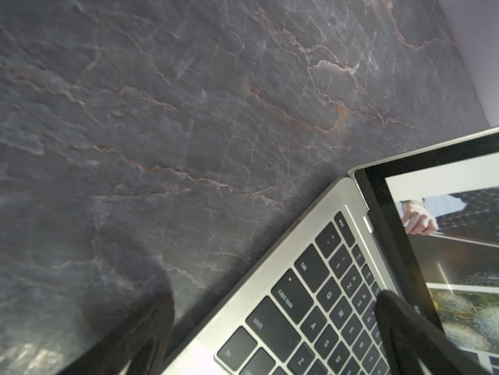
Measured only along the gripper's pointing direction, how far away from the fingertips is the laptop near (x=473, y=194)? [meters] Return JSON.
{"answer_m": 0.037}
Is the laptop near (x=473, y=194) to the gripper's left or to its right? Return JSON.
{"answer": "right"}
